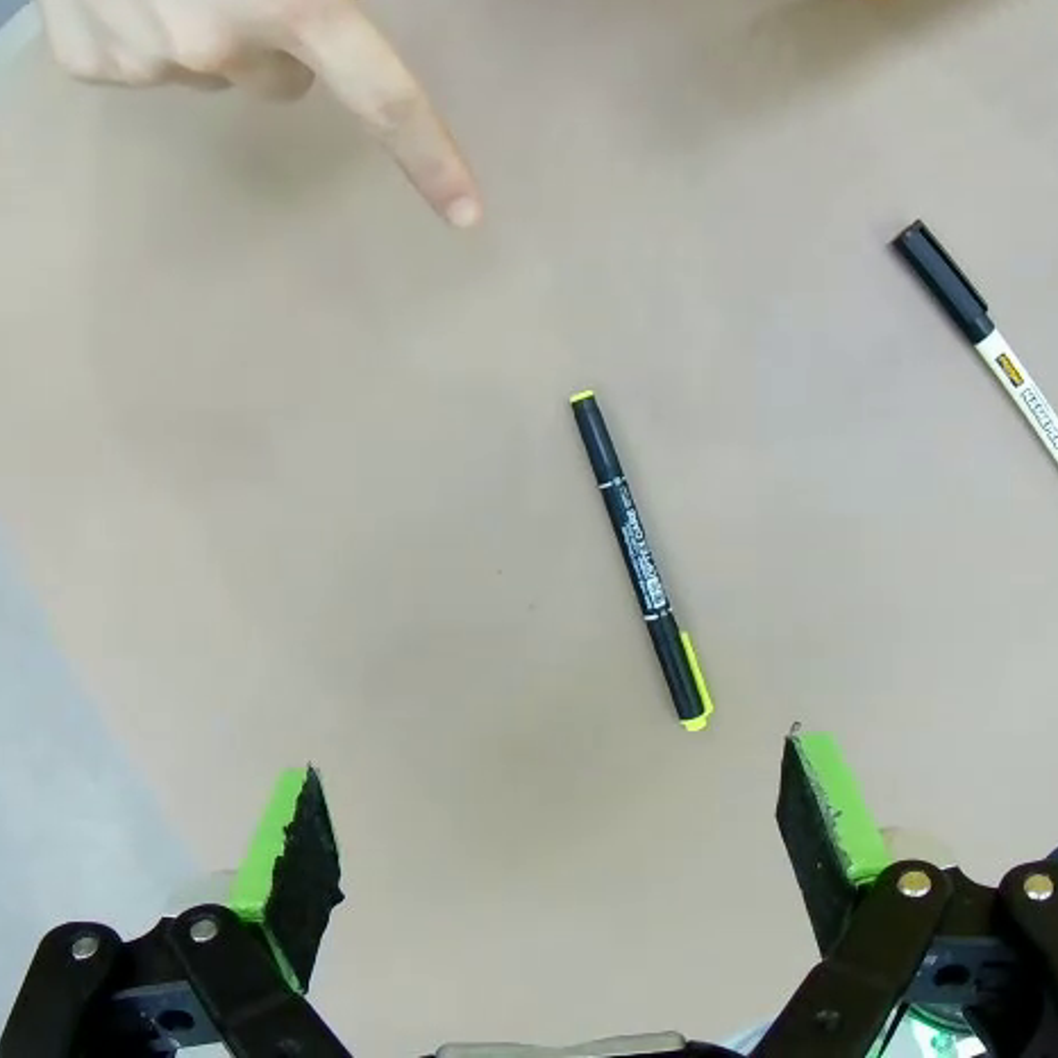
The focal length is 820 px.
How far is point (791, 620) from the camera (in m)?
0.306
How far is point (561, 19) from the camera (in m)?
0.281
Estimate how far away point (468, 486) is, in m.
0.315
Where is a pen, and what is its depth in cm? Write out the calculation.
Pixel: (670, 643)
Edge pixels: (583, 391), (701, 727)
Size in the image = sqrt((701 - 583)^2 + (727 - 391)^2) = 356 px
True size ≈ 13.6 cm
Distance from the camera = focal length * true size / size in the image = 820 * 13.6 / 356 = 31.3 cm
